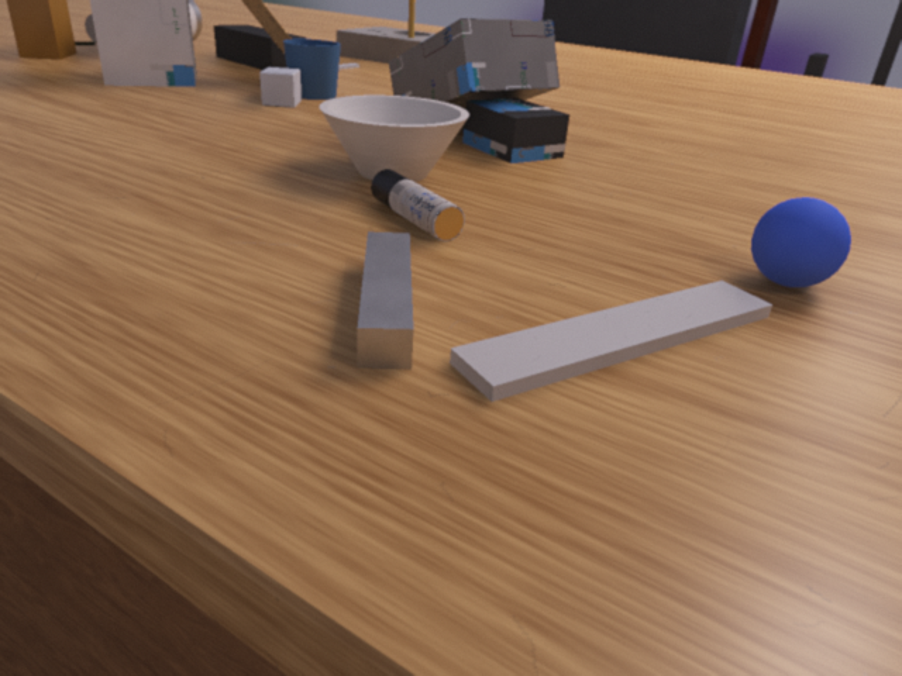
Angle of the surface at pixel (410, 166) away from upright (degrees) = 32
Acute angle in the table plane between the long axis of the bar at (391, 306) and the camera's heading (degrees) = 6
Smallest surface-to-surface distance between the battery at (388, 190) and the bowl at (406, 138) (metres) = 0.02
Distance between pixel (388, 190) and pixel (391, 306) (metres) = 0.14
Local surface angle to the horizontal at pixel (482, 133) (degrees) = 90
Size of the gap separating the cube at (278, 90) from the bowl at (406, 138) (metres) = 0.15
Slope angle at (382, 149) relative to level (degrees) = 59
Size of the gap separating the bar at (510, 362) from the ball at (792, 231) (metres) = 0.02
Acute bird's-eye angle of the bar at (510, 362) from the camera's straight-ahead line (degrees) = 57
